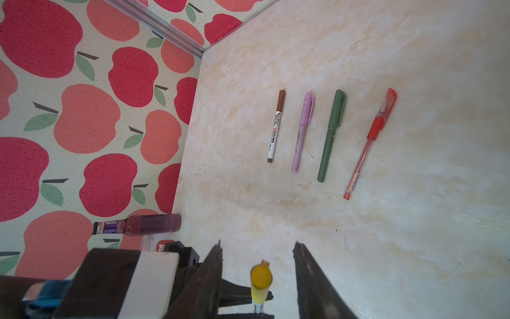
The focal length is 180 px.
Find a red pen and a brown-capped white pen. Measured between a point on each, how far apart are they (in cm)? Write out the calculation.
Red pen: pixel (370, 143), depth ≈ 24.6 cm
Brown-capped white pen: pixel (276, 127), depth ≈ 36.4 cm
Offset across the image ≈ 12.4 cm
Depth offset = 36.4 - 24.6 = 11.8 cm
Distance = sqrt(offset across the image^2 + depth offset^2) = sqrt(12.4^2 + 11.8^2) = 17.1 cm
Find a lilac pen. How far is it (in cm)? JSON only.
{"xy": [303, 132], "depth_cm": 31.8}
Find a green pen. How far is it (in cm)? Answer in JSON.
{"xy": [331, 135], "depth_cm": 27.9}
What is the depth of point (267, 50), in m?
0.44
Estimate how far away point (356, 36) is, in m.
0.29
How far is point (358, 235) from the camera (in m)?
0.24
